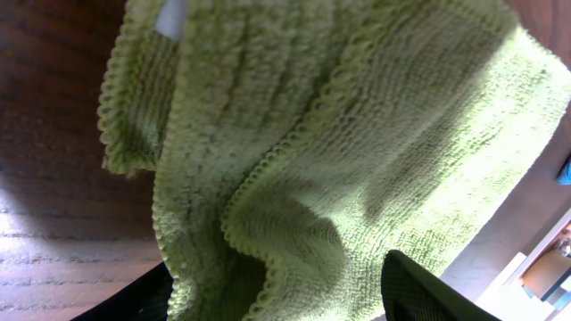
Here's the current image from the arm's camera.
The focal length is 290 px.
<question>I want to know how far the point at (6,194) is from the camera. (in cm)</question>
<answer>The depth is 6.6 centimetres.</answer>
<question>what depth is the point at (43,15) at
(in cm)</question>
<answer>5.4 centimetres or so.</answer>
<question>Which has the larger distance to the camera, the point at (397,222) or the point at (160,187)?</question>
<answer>The point at (397,222), by depth.</answer>
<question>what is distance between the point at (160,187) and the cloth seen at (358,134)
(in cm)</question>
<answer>Around 5.7 centimetres, point to point.</answer>
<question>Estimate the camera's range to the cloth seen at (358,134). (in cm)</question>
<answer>It's about 8.7 centimetres away.</answer>
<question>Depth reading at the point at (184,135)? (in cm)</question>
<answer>Roughly 6.7 centimetres.</answer>
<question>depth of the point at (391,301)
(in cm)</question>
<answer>Estimated at 8.7 centimetres.</answer>
